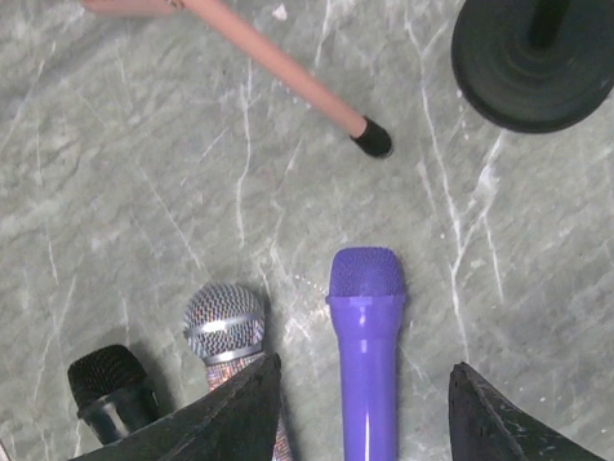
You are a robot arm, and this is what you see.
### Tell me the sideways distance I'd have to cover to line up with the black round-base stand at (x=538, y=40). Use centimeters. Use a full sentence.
The TCP must translate sideways to align with the black round-base stand at (x=538, y=40), by 9.6cm right.

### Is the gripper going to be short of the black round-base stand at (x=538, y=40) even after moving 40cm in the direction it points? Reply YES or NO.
NO

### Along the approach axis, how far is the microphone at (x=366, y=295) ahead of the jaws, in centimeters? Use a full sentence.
The microphone at (x=366, y=295) lies ahead of the gripper tips, along the gripper axis, by 13.2cm.

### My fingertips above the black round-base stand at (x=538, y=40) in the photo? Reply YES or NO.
NO.

